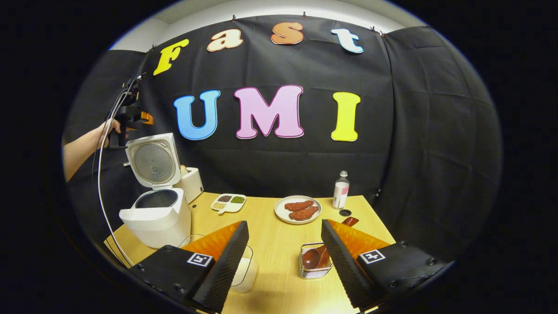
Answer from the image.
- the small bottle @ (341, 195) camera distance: 56.7 centimeters
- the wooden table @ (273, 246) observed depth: 40.0 centimeters
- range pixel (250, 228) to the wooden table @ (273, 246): 13.6 centimeters
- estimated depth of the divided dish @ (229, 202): 66.4 centimeters
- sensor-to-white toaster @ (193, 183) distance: 68.6 centimeters
